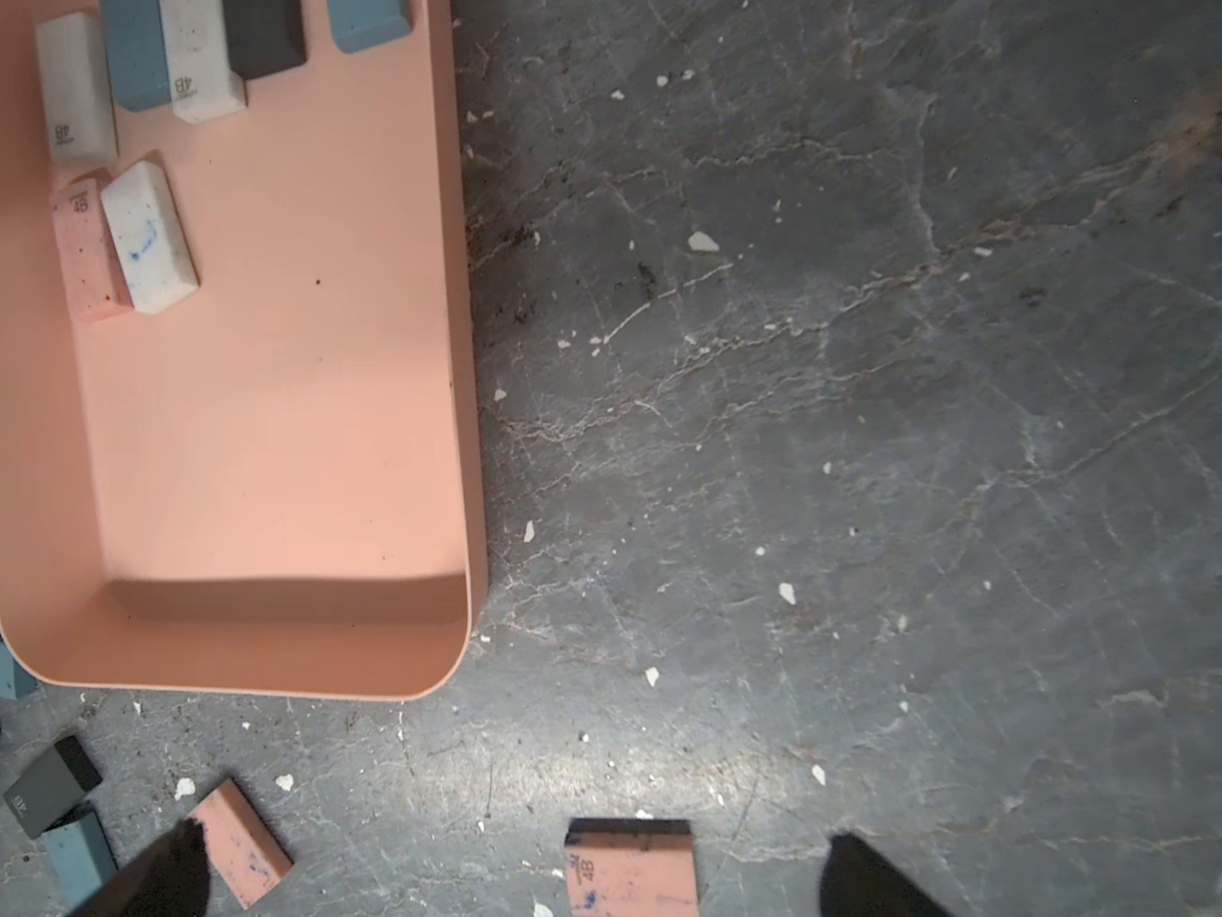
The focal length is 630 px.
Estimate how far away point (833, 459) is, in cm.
19.3
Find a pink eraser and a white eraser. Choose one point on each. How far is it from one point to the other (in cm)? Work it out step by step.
Pink eraser: at (247, 855), depth ≈ 25.6 cm
White eraser: at (67, 38), depth ≈ 23.3 cm
Difference across the image ≈ 30.2 cm
Depth difference = 25.6 - 23.3 = 2.3 cm
Straight-line distance = √(difference across the image² + depth difference²) = √(30.2² + 2.3²) = 30.3 cm
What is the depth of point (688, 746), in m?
0.21
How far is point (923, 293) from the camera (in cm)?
18.3
